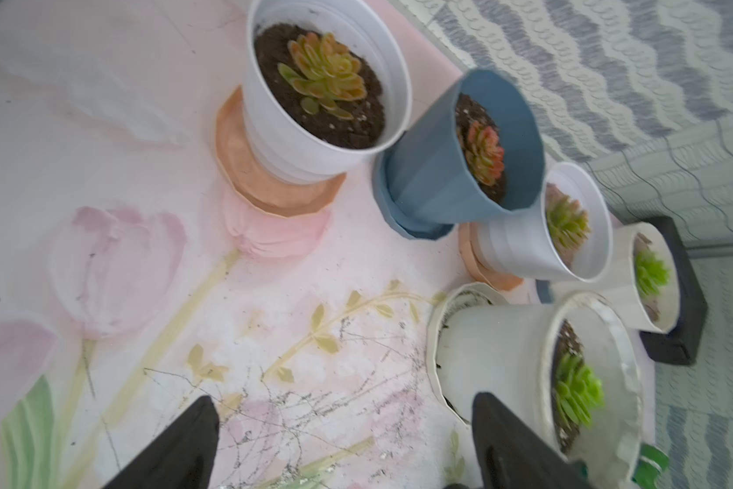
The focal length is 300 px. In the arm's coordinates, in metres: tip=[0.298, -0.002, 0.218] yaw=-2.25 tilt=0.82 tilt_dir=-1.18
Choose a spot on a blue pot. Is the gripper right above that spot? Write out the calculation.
Blue pot: at (436, 193)
Spot straight below the gripper: (245, 350)
Offset right in the picture ≈ 0.155 m
Offset up in the picture ≈ 0.138 m
Picture right, in the arm's axes = (cos(yaw), sin(yaw)) = (cos(-2.25), sin(-2.25)) = (-0.628, -0.778)
Picture up, in the arm's axes = (-sin(yaw), cos(yaw)) = (0.778, -0.628)
Move = offset right × picture right + offset up × picture up = 0.155 × (-0.628, -0.778) + 0.138 × (0.778, -0.628) = (0.010, -0.207) m
Goal = tip + move = (0.298, -0.002) + (0.010, -0.207) = (0.308, -0.209) m
Length of the move = √(0.010² + (-0.207)²) = 0.207 m
Lined up (within 0.02 m)? 0.207 ≥ 0.02, so no
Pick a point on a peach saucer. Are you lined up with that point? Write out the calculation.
Peach saucer: at (285, 200)
Spot straight below the gripper: (245, 350)
Offset right in the picture ≈ 0.027 m
Offset up in the picture ≈ 0.136 m
Picture right, in the arm's axes = (cos(yaw), sin(yaw)) = (cos(-2.25), sin(-2.25)) = (-0.628, -0.778)
Picture up, in the arm's axes = (-sin(yaw), cos(yaw)) = (0.778, -0.628)
Move = offset right × picture right + offset up × picture up = 0.027 × (-0.628, -0.778) + 0.136 × (0.778, -0.628) = (0.089, -0.106) m
Goal = tip + move = (0.298, -0.002) + (0.089, -0.106) = (0.387, -0.108) m
Length of the move = √(0.089² + (-0.106)²) = 0.138 m
Lined up (within 0.02 m)? 0.138 ≥ 0.02, so no
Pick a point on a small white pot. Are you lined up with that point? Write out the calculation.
Small white pot: at (512, 244)
Spot straight below the gripper: (245, 350)
Offset right in the picture ≈ 0.277 m
Offset up in the picture ≈ 0.104 m
Picture right, in the arm's axes = (cos(yaw), sin(yaw)) = (cos(-2.25), sin(-2.25)) = (-0.628, -0.778)
Picture up, in the arm's axes = (-sin(yaw), cos(yaw)) = (0.778, -0.628)
Move = offset right × picture right + offset up × picture up = 0.277 × (-0.628, -0.778) + 0.104 × (0.778, -0.628) = (-0.093, -0.281) m
Goal = tip + move = (0.298, -0.002) + (-0.093, -0.281) = (0.205, -0.283) m
Length of the move = √((-0.093)² + (-0.281)²) = 0.296 m
Lined up (within 0.02 m)? 0.296 ≥ 0.02, so no
